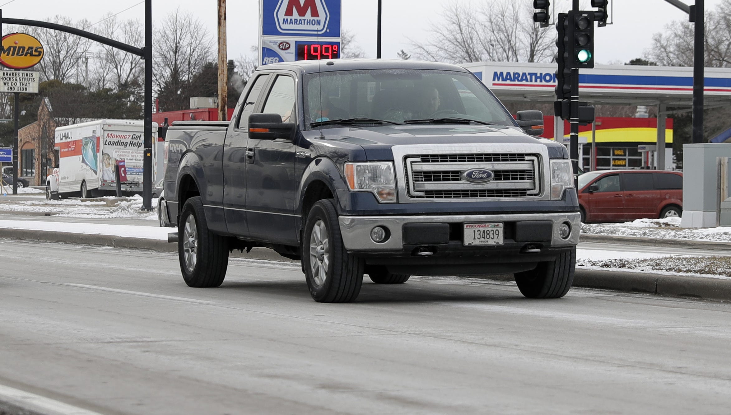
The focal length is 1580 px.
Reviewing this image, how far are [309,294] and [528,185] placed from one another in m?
2.36

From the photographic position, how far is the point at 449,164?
1312 centimetres

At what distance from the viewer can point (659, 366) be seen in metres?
8.88

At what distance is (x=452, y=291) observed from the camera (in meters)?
15.3

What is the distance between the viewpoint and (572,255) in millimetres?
13797

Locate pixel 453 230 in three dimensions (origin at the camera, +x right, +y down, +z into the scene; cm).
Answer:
(73, 19, 1294)

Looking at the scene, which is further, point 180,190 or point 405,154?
point 180,190

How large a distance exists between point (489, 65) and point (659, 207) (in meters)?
19.7

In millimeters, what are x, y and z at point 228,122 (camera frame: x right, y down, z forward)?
(-1383, -858, 15943)

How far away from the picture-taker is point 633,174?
126ft

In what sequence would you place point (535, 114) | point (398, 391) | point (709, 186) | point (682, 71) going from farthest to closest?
point (682, 71) → point (709, 186) → point (535, 114) → point (398, 391)

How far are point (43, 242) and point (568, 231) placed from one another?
16898 mm

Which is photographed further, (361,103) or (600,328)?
(361,103)

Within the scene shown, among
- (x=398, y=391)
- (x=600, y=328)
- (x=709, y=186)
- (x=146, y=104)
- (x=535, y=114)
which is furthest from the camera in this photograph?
(x=146, y=104)

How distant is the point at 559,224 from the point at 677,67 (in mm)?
49763

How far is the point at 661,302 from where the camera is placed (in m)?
14.0

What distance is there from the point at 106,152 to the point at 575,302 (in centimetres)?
5670

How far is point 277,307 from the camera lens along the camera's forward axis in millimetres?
12793

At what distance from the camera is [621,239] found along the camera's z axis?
29978mm

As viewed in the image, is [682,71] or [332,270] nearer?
[332,270]

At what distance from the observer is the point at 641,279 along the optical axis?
15190 mm

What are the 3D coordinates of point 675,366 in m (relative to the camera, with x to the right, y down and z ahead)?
(1.74, 0.89, 8.84)

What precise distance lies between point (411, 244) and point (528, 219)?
3.43 ft
